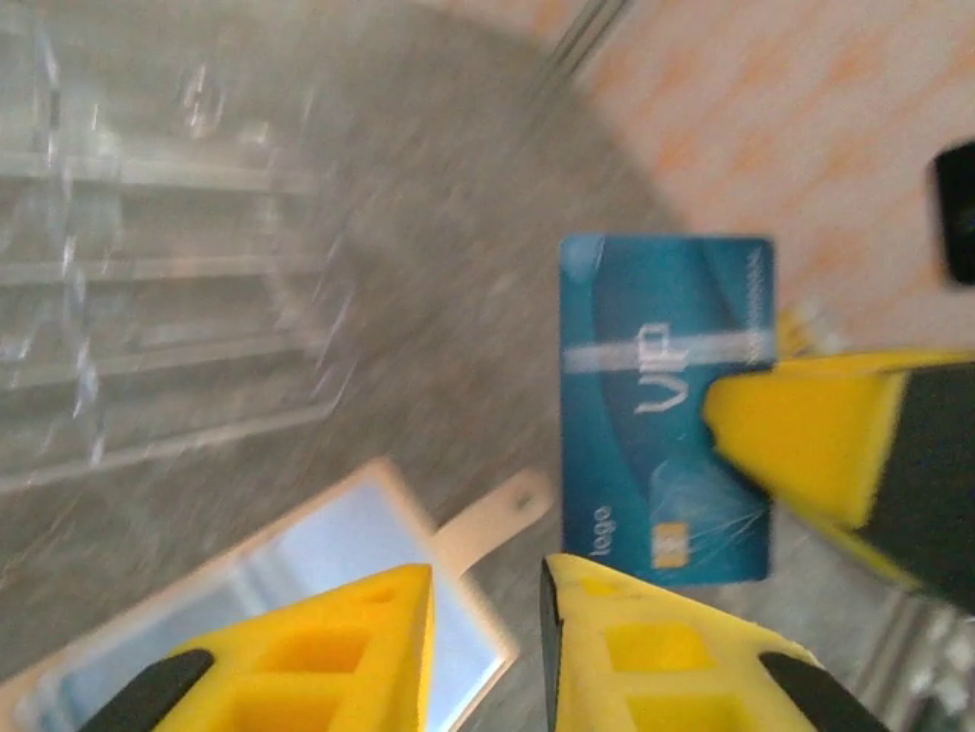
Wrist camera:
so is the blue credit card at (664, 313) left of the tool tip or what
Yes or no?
No.
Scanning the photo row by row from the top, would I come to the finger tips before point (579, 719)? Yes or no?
Yes.
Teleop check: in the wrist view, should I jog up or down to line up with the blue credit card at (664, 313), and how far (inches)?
Up 0.8in.
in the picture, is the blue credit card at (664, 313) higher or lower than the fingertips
Higher.
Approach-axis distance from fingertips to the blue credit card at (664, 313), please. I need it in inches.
2.6in.
